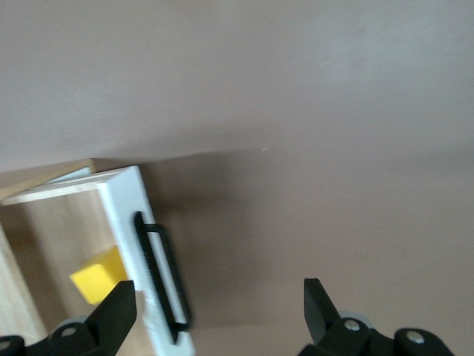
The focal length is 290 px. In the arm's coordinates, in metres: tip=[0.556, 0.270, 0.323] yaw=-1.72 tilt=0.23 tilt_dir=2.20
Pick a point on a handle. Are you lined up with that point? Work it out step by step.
Handle: at (164, 278)
Where the gripper would land: (262, 161)
Gap right in the picture ≈ -0.116 m
Gap up in the picture ≈ -0.127 m
Picture right, in the arm's axes = (cos(yaw), sin(yaw)) = (cos(-1.72), sin(-1.72)) = (-0.149, -0.989)
Picture up, in the arm's axes = (-sin(yaw), cos(yaw)) = (0.989, -0.149)
Move = gap right × picture right + gap up × picture up = -0.116 × (-0.149, -0.989) + (-0.127) × (0.989, -0.149) = (-0.108, 0.134) m
New position = tip + move = (0.556, 0.270) + (-0.108, 0.134) = (0.448, 0.404) m
Length of the move = √((-0.108)² + 0.134²) = 0.172 m
Lined up (within 0.02 m)? 0.172 ≥ 0.02, so no
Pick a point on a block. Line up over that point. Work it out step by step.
Block: at (99, 277)
Where the gripper would land: (262, 161)
Gap right in the picture ≈ -0.201 m
Gap up in the picture ≈ -0.123 m
Picture right, in the arm's axes = (cos(yaw), sin(yaw)) = (cos(-1.72), sin(-1.72)) = (-0.149, -0.989)
Picture up, in the arm's axes = (-sin(yaw), cos(yaw)) = (0.989, -0.149)
Move = gap right × picture right + gap up × picture up = -0.201 × (-0.149, -0.989) + (-0.123) × (0.989, -0.149) = (-0.092, 0.217) m
New position = tip + move = (0.556, 0.270) + (-0.092, 0.217) = (0.464, 0.487) m
Length of the move = √((-0.092)² + 0.217²) = 0.236 m
Lined up already (within 0.02 m)? 0.236 ≥ 0.02, so no
